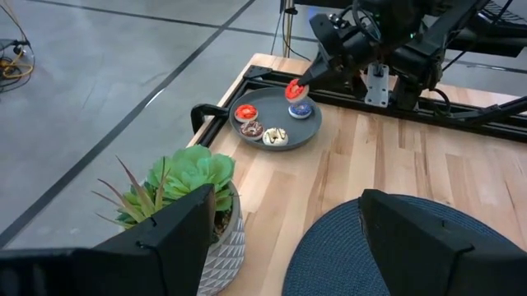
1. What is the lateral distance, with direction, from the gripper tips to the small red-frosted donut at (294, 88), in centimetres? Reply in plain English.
The arm's lateral step to align the jaws with the small red-frosted donut at (294, 88) is 4.2 cm to the right.
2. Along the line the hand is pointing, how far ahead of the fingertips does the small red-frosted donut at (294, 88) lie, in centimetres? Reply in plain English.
The remaining forward travel before the fingers are even with the small red-frosted donut at (294, 88) is 41.6 cm.
